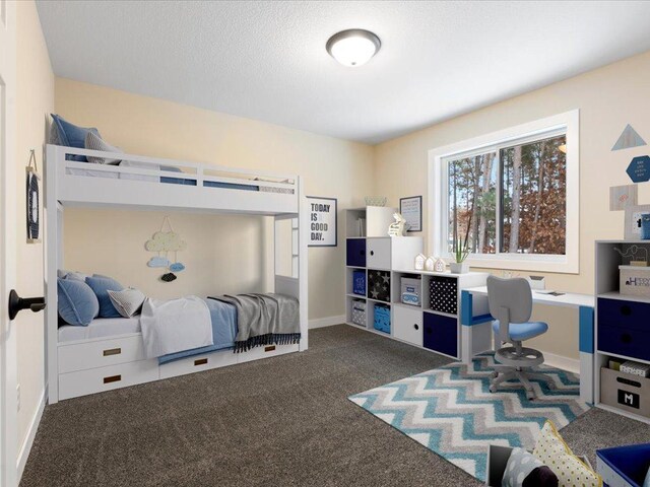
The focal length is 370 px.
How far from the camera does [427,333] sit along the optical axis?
11.9ft

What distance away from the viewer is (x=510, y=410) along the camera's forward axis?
7.54ft

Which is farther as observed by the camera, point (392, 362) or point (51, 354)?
point (392, 362)

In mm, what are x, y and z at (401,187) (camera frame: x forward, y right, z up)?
(4699, 981, 721)

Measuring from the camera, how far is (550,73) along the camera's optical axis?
2973 millimetres

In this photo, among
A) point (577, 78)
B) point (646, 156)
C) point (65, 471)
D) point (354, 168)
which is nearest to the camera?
point (65, 471)

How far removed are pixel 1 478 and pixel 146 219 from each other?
2971 millimetres

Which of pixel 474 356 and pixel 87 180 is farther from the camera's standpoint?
pixel 474 356

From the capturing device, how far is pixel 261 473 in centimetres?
173

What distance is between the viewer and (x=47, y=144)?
2.53 meters

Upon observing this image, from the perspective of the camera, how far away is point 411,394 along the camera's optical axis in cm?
257

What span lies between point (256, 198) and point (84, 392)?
196 cm

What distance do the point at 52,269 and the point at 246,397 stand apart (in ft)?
5.11

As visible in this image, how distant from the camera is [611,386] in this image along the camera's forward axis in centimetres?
231

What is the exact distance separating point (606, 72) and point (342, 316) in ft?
11.9

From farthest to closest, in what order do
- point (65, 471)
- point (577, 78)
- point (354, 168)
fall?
point (354, 168) → point (577, 78) → point (65, 471)

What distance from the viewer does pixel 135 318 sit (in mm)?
2820

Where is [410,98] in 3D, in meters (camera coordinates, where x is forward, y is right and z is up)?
(3.51, 0.82, 1.38)

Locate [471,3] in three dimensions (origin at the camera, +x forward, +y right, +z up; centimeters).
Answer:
(215, 86, 141)

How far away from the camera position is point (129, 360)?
274 centimetres

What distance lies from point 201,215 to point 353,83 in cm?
199

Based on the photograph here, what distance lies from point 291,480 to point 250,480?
19 centimetres

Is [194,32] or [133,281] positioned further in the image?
[133,281]
